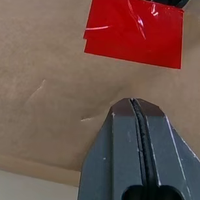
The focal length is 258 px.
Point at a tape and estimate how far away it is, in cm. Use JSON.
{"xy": [133, 32], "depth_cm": 11.8}
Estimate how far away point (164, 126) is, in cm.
7.1
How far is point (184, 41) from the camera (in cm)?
12.0
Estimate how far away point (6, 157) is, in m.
0.09
